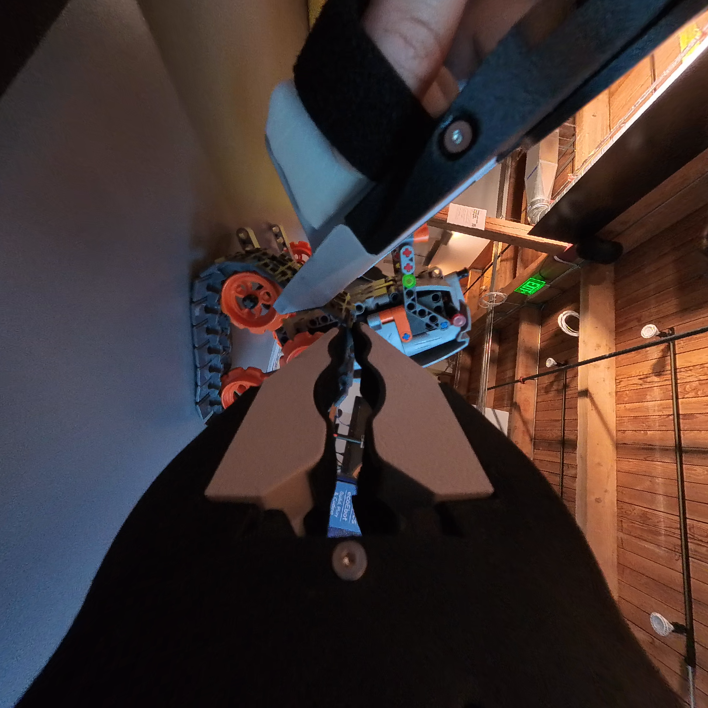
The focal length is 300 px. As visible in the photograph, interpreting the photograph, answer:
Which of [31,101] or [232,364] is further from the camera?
[232,364]

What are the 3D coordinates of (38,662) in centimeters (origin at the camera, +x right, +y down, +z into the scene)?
(-10.6, 10.4, 10.0)

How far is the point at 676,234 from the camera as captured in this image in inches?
108.85

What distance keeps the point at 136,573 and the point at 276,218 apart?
9.07 inches

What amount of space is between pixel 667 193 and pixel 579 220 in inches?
24.45

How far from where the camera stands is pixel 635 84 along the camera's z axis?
11.032ft

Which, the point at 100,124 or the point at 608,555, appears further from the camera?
the point at 608,555

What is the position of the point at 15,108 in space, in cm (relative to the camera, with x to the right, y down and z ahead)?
(-7.3, -5.3, 6.4)

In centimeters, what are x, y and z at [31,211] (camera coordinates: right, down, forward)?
(-7.6, -3.4, 7.0)

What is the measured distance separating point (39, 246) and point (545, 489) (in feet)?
0.436

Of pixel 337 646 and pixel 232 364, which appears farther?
pixel 232 364

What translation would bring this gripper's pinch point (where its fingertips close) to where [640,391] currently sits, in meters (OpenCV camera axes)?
(2.676, 0.366, 2.618)

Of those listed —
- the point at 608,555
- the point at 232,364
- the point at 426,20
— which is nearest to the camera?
the point at 426,20

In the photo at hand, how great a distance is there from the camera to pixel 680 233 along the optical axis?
107.56 inches

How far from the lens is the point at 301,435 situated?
78 millimetres

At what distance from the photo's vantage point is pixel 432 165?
0.069m

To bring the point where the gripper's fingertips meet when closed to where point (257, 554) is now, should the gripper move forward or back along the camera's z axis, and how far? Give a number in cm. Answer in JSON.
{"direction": "back", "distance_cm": 10.2}

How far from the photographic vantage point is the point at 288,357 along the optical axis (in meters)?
0.158

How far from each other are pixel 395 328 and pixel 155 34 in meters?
0.153

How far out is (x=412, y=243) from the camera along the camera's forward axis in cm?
16.0

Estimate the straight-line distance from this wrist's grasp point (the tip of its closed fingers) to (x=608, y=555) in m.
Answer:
3.823

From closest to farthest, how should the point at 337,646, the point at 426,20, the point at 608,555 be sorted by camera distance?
the point at 337,646 < the point at 426,20 < the point at 608,555

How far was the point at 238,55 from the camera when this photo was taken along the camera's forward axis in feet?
0.451

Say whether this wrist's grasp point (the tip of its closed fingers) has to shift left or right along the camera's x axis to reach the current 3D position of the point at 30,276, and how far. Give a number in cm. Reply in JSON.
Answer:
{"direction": "left", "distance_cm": 7.8}

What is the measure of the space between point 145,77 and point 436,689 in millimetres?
159

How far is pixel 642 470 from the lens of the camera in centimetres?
258.4

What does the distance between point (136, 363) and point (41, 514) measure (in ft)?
0.173
